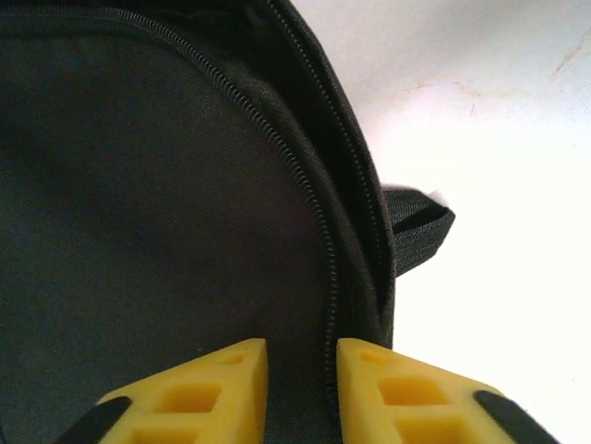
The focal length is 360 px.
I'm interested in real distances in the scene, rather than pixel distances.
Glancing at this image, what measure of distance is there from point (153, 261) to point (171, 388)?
0.205 ft

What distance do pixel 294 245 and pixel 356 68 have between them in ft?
0.42

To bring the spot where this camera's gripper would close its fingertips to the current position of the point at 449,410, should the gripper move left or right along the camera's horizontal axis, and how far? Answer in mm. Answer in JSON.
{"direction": "right", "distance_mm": 24}

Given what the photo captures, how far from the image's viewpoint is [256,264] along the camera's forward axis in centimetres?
10.7

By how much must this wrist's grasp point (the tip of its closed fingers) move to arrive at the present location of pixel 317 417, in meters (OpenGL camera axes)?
(0.004, -0.018, -0.003)

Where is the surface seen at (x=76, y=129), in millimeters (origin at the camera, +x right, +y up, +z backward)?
(-79, 32, -129)

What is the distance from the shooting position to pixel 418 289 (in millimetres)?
206

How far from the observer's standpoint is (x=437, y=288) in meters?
0.20

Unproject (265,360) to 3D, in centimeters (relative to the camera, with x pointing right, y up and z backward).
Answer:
(-0.8, -3.6, -9.2)

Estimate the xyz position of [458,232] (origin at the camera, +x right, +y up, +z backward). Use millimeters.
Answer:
(88, -7, -196)

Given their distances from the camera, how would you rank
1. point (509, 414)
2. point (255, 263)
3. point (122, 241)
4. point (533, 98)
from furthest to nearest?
1. point (533, 98)
2. point (122, 241)
3. point (255, 263)
4. point (509, 414)

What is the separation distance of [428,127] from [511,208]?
0.06 m

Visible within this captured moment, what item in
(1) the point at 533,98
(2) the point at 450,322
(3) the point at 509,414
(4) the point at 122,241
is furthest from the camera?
(2) the point at 450,322

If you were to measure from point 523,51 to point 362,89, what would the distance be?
7.8cm

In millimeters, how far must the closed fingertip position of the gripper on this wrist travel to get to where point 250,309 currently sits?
22

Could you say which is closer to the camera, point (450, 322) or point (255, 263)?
point (255, 263)

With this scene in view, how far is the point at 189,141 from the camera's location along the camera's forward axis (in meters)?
0.12

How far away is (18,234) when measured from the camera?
0.449 ft

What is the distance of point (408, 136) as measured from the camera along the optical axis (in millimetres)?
190

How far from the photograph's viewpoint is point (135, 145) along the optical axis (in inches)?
4.84

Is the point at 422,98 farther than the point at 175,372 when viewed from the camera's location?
Yes

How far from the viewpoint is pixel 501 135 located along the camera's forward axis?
0.18 meters

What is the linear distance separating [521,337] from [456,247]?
0.06 meters

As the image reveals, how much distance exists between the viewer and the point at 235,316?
110 millimetres

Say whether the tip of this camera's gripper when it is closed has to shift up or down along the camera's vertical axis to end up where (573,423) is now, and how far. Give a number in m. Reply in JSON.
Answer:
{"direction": "down", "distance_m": 0.082}

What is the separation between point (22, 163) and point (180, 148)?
67 mm

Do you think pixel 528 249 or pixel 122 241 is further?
pixel 528 249
